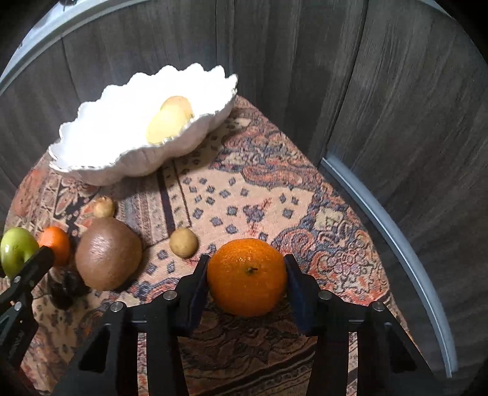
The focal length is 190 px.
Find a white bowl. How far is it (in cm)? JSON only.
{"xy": [91, 174], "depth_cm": 12.5}
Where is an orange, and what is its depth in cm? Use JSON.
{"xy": [247, 277], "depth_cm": 8.7}
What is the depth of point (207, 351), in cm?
10.5
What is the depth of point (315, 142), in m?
0.311
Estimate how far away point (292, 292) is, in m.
0.087
